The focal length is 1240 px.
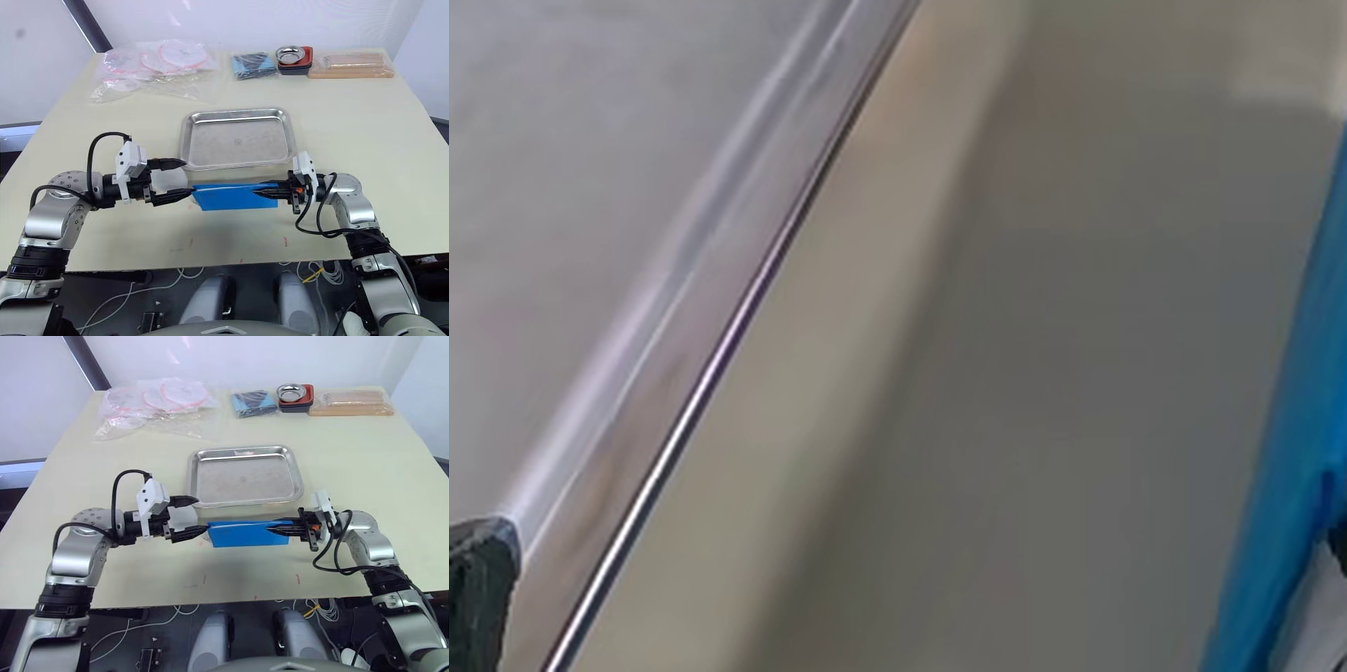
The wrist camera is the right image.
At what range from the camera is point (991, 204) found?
23.5 centimetres

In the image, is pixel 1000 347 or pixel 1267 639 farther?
pixel 1000 347

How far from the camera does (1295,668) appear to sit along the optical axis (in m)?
0.109

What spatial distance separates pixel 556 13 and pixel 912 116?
8.9cm

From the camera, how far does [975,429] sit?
0.197 meters

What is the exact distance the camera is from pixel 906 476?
7.50 inches

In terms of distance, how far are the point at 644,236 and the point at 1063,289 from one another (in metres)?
0.076

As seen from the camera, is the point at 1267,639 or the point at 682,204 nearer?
the point at 1267,639

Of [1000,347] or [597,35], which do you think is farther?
[597,35]

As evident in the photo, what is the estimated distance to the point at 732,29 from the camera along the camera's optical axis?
274 millimetres

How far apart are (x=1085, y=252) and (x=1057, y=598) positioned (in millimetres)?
73

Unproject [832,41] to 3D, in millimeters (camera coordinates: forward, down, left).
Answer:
(241, -56, 13)

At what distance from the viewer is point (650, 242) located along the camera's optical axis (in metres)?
0.225

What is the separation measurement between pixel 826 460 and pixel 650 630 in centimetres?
3.9

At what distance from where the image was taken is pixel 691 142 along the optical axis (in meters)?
0.245

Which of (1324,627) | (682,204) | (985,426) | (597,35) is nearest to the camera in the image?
(1324,627)

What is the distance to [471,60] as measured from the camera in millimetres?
267

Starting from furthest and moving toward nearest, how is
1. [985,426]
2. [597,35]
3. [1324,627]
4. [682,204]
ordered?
[597,35] → [682,204] → [985,426] → [1324,627]

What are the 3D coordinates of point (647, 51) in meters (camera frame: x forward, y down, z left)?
(0.269, -0.061, 0.054)

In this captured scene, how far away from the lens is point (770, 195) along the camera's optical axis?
209 millimetres

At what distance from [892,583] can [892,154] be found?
0.098 m

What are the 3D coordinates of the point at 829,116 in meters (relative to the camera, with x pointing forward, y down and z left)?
(0.223, -0.039, 0.012)

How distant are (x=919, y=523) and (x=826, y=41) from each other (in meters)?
0.121
